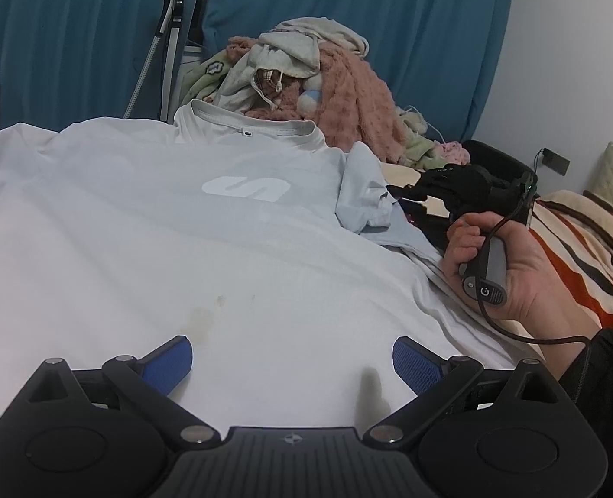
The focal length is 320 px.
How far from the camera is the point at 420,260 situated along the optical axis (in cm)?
33.8

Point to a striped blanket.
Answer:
(585, 256)

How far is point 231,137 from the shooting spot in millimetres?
475

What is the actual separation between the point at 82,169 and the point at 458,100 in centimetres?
204.5

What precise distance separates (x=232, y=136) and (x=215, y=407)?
427 millimetres

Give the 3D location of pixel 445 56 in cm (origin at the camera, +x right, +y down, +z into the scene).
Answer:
(82.4, -114.3, 151.7)

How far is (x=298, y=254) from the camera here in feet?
0.901

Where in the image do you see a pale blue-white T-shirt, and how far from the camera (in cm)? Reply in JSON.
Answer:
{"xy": [187, 229], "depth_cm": 26.8}

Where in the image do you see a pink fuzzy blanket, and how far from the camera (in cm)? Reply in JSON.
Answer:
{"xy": [334, 86], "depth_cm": 98.6}

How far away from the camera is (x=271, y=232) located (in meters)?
0.294

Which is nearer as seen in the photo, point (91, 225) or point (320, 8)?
point (91, 225)

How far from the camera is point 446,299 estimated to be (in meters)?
0.295

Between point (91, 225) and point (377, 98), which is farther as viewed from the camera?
point (377, 98)

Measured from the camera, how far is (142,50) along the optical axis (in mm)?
1105

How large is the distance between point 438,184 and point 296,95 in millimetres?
859

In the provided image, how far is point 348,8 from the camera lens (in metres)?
1.280

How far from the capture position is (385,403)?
0.173 m

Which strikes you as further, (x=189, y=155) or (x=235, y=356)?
(x=189, y=155)

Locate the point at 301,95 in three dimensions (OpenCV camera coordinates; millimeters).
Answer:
(-15, -548, 1057)

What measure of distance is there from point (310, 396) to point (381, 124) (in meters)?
1.101
